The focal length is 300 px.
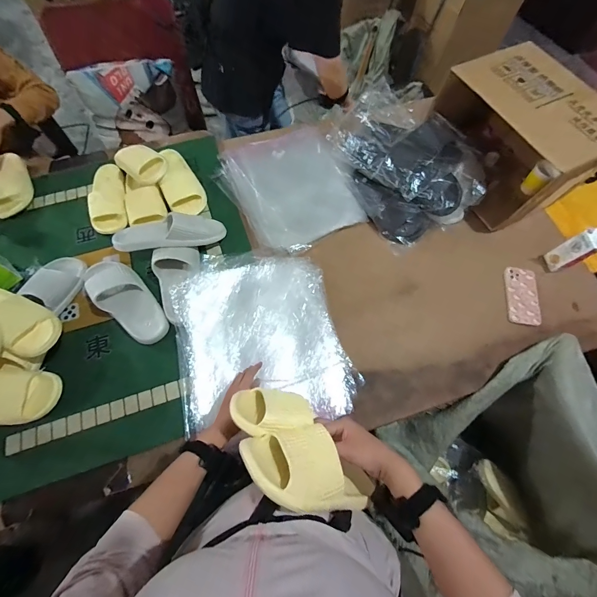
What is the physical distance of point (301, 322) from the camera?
719mm

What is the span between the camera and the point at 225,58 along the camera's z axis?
0.873 meters

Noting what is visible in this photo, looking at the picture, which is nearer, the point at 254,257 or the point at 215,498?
the point at 215,498

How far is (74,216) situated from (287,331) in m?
0.672

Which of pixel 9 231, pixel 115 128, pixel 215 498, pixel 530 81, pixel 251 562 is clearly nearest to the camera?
pixel 251 562

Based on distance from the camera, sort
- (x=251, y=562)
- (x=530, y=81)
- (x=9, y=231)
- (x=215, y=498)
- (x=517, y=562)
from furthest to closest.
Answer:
(x=9, y=231)
(x=530, y=81)
(x=517, y=562)
(x=215, y=498)
(x=251, y=562)

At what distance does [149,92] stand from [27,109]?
0.396 metres

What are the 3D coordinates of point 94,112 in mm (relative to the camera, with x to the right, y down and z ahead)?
(-751, -686, 1102)

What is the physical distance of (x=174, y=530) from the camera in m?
0.399

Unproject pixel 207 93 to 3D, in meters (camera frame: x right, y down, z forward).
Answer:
(-0.293, -0.661, 0.967)

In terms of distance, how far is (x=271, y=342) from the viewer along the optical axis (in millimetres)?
700

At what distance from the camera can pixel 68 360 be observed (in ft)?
2.252

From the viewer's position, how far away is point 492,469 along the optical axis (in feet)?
2.501

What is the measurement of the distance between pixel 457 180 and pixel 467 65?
274 millimetres

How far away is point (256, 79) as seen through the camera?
0.929 meters

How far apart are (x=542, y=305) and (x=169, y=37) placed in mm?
1498

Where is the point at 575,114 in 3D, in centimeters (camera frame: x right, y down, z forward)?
(62.8, -41.7, 68.0)

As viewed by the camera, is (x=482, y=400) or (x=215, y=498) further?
(x=482, y=400)

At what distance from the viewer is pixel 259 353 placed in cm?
68.8

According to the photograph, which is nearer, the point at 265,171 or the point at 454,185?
the point at 454,185

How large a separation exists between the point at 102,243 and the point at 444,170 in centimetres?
91.4

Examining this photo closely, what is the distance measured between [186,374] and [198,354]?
0.051 m

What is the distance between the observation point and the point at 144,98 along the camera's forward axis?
1.122m
